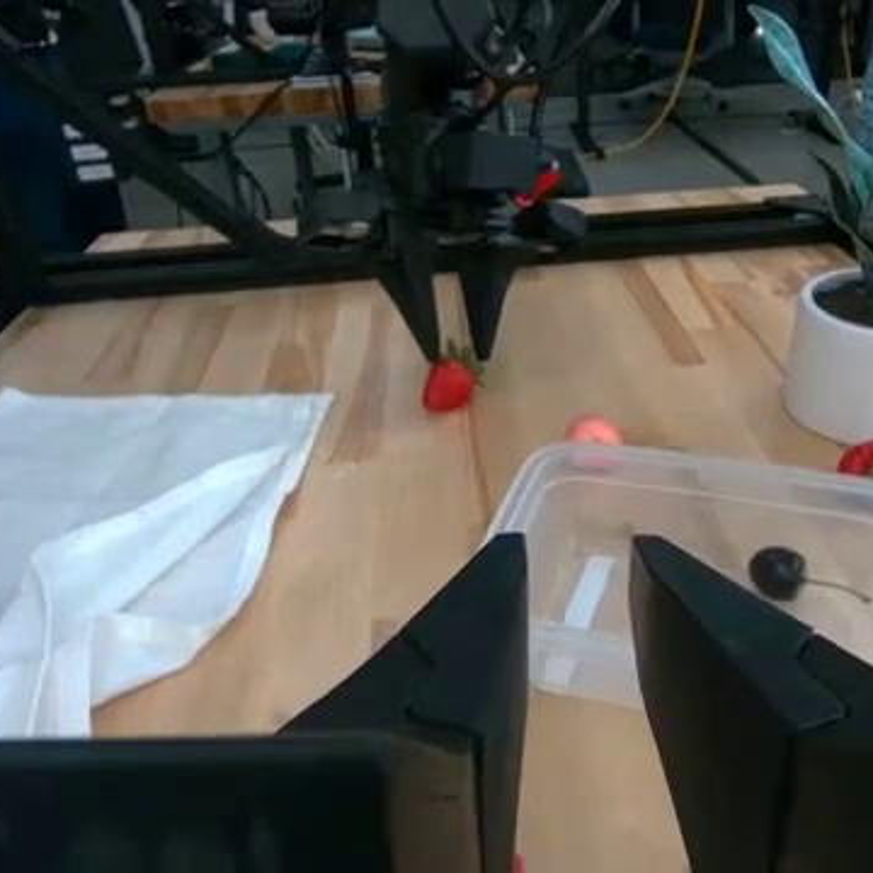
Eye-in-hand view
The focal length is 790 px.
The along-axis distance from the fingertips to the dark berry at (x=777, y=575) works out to 8 in.
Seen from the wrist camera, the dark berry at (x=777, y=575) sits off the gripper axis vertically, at 5 in down.
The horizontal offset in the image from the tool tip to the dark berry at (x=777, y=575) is 4 in right.
